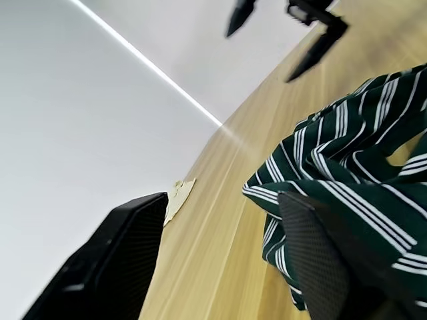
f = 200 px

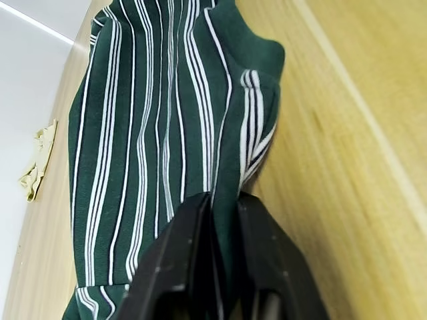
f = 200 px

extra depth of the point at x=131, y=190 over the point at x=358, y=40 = 6.9 cm.
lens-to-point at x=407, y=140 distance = 6.6 cm.
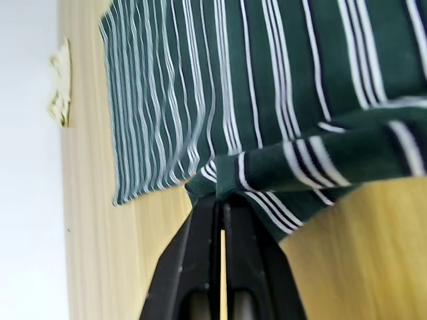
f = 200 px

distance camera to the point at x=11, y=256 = 54.4 cm.
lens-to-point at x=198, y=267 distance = 5.7 cm.
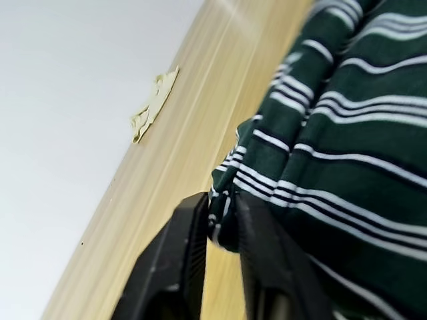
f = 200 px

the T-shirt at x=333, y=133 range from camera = 8.6 cm.
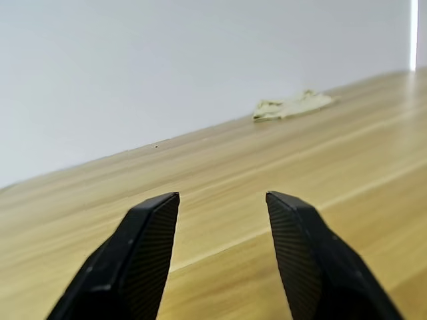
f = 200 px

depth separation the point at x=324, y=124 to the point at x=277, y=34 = 18.2 cm.
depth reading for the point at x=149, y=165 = 45.6 cm.
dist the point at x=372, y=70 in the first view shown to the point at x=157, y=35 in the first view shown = 86.2 cm.
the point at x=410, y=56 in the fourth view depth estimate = 8.0 cm.
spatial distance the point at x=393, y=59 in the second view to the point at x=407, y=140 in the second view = 3.2 cm.
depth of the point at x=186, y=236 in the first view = 43.9 cm.
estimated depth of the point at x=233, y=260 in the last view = 16.2 cm.
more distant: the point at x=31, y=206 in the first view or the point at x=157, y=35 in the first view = The point at x=157, y=35 in the first view.
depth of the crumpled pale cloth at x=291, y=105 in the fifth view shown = 59.1 cm.
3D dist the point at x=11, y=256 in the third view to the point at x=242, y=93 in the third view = 76.2 cm.
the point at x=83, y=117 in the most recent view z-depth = 56.0 cm.
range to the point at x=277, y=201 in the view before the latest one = 8.8 cm.
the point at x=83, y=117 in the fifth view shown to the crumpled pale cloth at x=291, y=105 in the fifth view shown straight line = 58.8 cm.
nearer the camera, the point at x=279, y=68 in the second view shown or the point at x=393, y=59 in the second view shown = The point at x=393, y=59 in the second view shown.
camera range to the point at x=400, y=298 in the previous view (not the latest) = 5.9 cm.
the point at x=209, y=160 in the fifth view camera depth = 39.2 cm.
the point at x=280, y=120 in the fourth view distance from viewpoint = 10.0 cm.
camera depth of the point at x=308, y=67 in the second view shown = 9.5 cm.
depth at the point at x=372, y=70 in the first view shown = 27.6 cm.
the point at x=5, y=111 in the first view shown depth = 60.2 cm.
